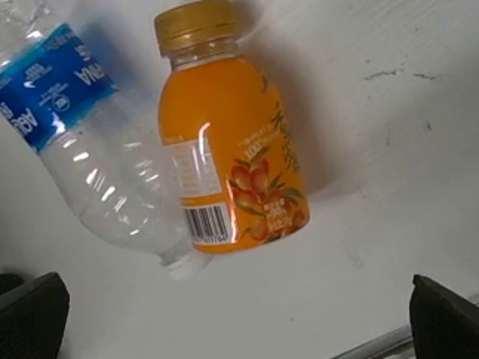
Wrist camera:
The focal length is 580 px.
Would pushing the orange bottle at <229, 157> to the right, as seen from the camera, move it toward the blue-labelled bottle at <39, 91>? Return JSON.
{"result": "no"}
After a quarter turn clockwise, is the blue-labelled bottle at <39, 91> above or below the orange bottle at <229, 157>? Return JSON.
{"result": "above"}
